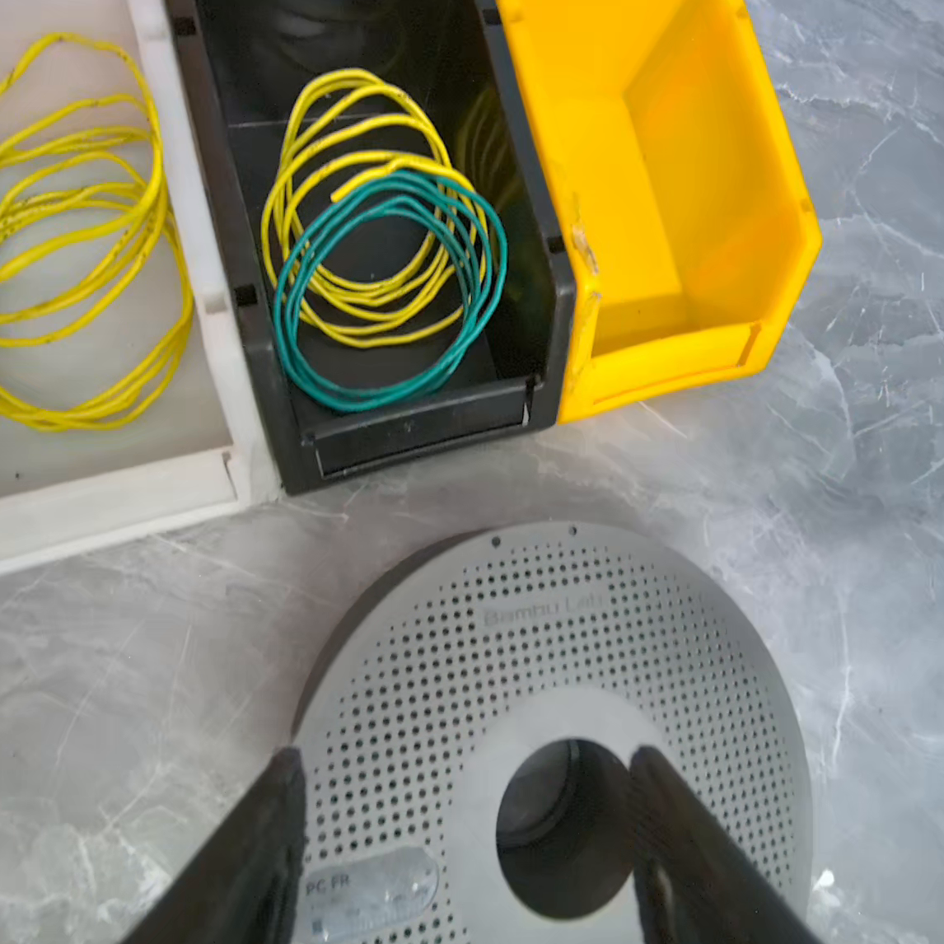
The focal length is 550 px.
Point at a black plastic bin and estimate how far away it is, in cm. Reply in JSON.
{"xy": [261, 35], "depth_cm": 22.0}
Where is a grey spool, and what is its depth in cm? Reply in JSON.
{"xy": [552, 643], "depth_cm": 19.9}
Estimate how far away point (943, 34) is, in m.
0.405
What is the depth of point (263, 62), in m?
0.232
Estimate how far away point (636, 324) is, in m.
0.302
